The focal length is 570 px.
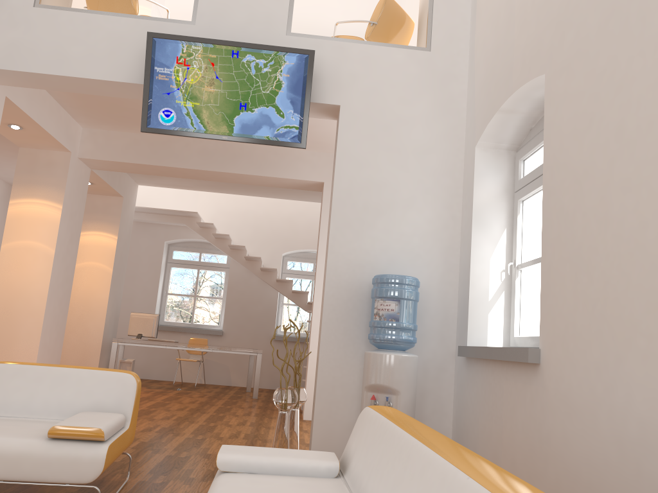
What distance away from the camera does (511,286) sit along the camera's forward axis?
4.47 meters

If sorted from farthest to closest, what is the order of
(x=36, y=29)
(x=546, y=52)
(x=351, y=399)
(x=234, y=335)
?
(x=234, y=335) > (x=36, y=29) > (x=351, y=399) > (x=546, y=52)

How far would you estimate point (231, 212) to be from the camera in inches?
443

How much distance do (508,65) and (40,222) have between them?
563 centimetres

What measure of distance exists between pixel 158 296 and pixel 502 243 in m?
7.99

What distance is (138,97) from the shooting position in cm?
518

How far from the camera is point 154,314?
29.6 ft

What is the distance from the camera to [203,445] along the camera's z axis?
15.8ft

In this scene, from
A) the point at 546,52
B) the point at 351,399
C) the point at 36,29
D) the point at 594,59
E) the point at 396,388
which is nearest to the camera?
the point at 594,59

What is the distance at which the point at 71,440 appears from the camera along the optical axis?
2.82 m

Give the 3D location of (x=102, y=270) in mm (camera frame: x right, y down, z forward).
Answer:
(-3587, 382, 9025)

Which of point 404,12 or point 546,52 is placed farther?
point 404,12

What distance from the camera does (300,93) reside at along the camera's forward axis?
480cm

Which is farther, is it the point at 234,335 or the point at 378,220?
the point at 234,335

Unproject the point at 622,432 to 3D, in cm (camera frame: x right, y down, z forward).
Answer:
(118, 75, 229)

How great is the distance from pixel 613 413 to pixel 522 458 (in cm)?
99

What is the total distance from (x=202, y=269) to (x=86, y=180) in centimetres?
406

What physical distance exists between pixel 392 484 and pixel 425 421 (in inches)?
116

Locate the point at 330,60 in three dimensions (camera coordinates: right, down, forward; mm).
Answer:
(14, -1648, 5050)

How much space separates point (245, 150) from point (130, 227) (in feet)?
11.3

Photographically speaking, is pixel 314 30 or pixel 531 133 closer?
pixel 531 133

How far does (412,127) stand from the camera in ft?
16.4

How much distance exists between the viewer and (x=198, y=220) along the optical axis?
10513mm
